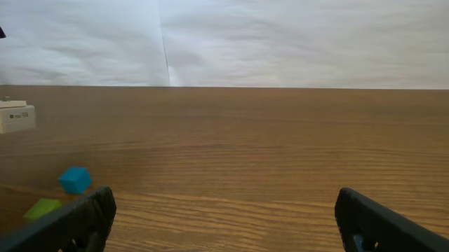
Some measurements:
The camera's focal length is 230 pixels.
[request] Would you need to slide right to line up with the loose blue cube at (74, 179)? Reply YES or NO.
[reply] NO
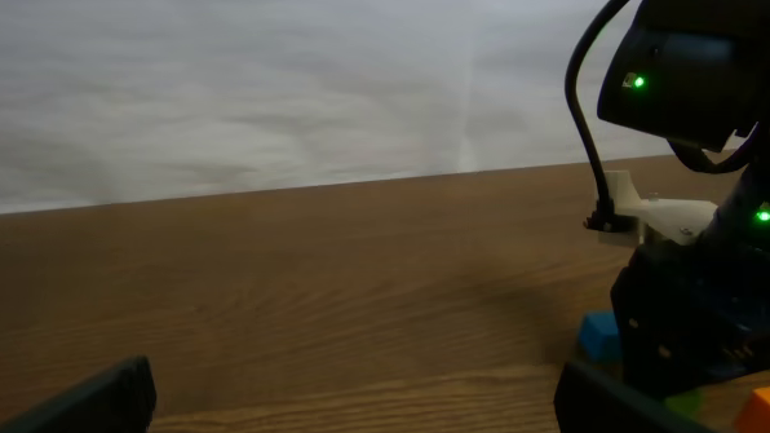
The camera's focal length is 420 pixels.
[request] Would you need to slide right to line up with the blue cube at (598, 336)? Reply YES or NO.
[reply] YES
